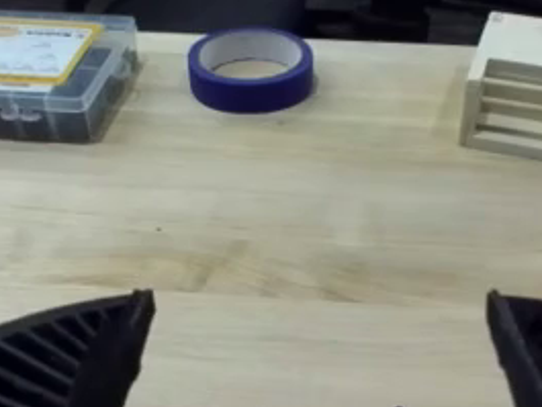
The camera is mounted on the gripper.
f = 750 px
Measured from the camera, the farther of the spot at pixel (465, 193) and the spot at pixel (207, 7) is the spot at pixel (207, 7).
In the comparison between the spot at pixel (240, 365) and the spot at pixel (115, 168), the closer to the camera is the spot at pixel (240, 365).
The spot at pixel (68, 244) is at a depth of 443 millimeters.
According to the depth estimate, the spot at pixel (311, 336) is 379 millimeters from the camera.
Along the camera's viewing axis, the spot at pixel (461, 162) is 502 millimeters out.
